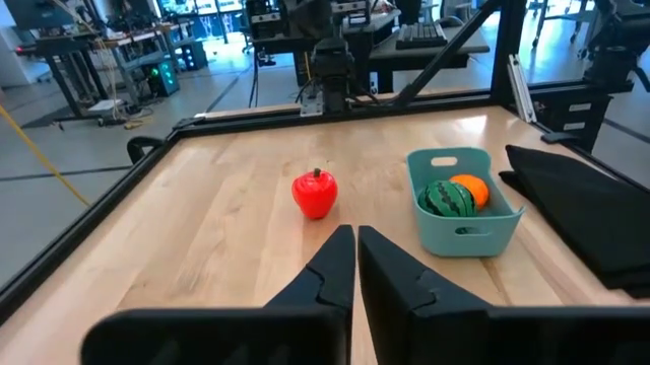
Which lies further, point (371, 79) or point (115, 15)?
point (115, 15)

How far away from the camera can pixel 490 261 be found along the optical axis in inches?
13.02

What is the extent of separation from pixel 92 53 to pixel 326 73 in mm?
4126

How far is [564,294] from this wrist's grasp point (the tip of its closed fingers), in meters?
0.275

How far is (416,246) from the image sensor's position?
36.1 centimetres

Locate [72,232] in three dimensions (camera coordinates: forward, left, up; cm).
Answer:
(43.8, 34.3, -6.3)

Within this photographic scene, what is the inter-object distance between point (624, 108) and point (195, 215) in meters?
3.403

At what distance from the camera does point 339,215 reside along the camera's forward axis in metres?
0.430

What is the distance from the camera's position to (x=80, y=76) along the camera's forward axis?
3.652 meters

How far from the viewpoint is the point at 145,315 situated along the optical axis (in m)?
0.035

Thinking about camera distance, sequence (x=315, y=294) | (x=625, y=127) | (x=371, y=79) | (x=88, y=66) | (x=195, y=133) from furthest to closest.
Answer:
(x=88, y=66), (x=625, y=127), (x=371, y=79), (x=195, y=133), (x=315, y=294)

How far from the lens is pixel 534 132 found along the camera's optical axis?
575mm

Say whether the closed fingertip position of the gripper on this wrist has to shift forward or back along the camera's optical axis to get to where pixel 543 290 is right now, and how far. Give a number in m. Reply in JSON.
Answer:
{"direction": "forward", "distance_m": 0.182}

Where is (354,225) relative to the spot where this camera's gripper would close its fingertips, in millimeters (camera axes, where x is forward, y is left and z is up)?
(297, -24, -30)

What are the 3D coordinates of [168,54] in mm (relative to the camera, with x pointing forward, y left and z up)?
(4482, 2186, 1813)

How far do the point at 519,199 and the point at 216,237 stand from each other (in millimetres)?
386

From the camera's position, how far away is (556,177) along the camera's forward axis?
0.409 metres

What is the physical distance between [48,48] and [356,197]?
429.3 cm

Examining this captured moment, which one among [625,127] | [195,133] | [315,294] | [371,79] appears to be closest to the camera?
[315,294]

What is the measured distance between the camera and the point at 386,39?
1.156 meters

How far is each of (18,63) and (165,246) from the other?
6.531 metres

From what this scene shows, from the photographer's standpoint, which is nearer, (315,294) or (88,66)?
(315,294)

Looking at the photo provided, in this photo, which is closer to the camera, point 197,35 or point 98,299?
point 98,299

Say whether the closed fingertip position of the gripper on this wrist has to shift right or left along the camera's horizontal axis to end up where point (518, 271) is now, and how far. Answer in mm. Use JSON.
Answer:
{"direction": "right", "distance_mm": 174}

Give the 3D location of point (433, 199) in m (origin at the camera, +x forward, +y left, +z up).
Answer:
(0.349, -0.112, -0.014)

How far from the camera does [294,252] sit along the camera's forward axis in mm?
377

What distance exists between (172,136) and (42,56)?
12.684ft
